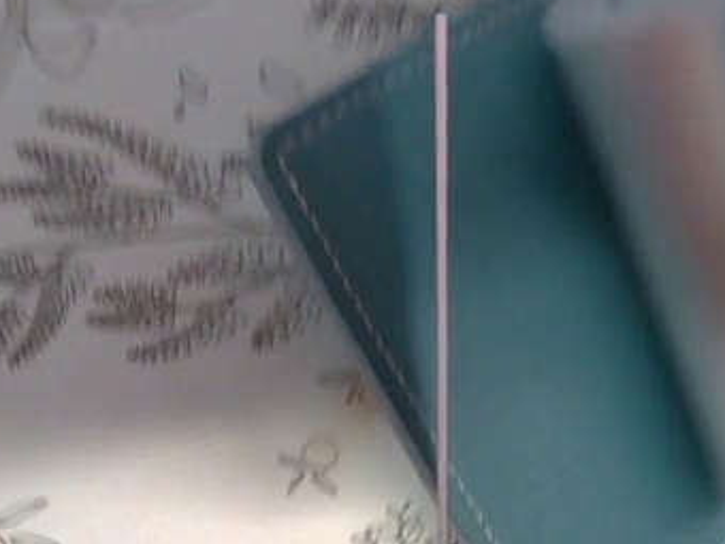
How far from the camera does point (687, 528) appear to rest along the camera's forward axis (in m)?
0.15

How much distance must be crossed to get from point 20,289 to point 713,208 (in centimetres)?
10.1

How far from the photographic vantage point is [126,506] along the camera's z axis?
5.47 inches

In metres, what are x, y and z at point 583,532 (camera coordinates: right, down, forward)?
(0.035, 0.042, 0.144)

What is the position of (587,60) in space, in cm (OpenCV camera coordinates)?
(3.6, -3.3, 14.6)

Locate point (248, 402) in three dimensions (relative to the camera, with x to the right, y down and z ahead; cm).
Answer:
(-1.7, 2.0, 14.4)

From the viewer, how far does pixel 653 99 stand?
0.14 meters

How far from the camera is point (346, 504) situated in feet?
0.49

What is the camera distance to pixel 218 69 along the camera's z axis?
5.48 inches

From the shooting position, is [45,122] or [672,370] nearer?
[45,122]

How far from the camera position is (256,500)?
145 millimetres

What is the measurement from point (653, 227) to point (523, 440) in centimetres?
3.9

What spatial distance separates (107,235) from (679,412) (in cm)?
9.7

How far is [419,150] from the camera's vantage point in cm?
14.0

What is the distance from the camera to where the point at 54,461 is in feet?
0.44

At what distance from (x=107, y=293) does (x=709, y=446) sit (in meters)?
0.10

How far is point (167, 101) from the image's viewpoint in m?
0.14

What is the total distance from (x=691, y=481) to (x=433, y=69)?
8.2cm

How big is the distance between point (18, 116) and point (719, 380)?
0.368ft
